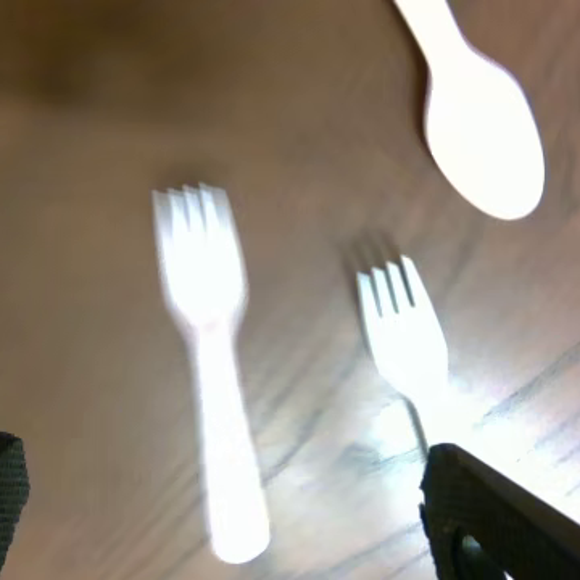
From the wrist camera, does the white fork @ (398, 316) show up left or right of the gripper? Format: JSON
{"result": "right"}
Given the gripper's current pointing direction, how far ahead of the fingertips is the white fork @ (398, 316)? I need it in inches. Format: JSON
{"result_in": 4.1}
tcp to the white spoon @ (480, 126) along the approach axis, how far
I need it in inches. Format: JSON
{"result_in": 4.5}
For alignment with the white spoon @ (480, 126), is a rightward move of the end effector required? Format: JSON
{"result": true}
